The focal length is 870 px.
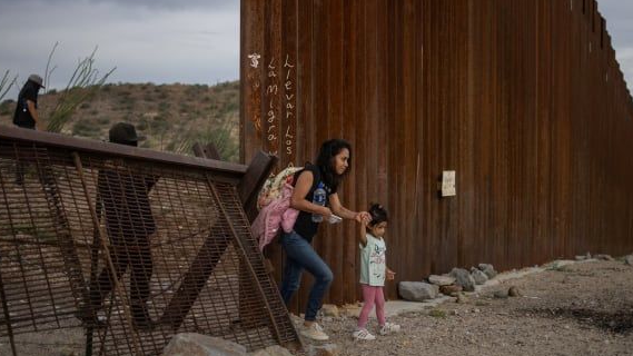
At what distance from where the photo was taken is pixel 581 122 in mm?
18338

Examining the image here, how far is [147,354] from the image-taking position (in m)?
5.11

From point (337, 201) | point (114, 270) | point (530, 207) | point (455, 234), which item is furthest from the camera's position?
point (530, 207)

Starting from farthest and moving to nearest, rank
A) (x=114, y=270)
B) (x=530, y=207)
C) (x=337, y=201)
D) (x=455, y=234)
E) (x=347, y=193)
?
(x=530, y=207)
(x=455, y=234)
(x=347, y=193)
(x=337, y=201)
(x=114, y=270)

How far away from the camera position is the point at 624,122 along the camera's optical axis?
2667 centimetres

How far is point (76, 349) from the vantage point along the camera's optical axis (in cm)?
634

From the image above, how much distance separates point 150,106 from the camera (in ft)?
177

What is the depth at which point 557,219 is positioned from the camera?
52.1 ft

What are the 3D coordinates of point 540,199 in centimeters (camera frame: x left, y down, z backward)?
(-372, 36, -1456)

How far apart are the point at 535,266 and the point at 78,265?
10.4m

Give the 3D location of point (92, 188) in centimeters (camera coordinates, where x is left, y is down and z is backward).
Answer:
(138, 7, -540)

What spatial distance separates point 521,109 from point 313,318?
7.85 m

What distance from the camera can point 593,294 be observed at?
944 cm

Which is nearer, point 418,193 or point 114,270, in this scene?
point 114,270

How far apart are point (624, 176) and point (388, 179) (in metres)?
19.9

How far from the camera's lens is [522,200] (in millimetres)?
13442

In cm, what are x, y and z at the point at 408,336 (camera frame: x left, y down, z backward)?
(-71, 122, -676)

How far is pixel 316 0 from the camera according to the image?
25.4 ft

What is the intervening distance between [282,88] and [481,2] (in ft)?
16.1

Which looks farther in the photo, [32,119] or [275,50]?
[32,119]

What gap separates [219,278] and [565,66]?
40.7 ft

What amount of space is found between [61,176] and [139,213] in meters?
0.52

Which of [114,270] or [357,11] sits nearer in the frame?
[114,270]
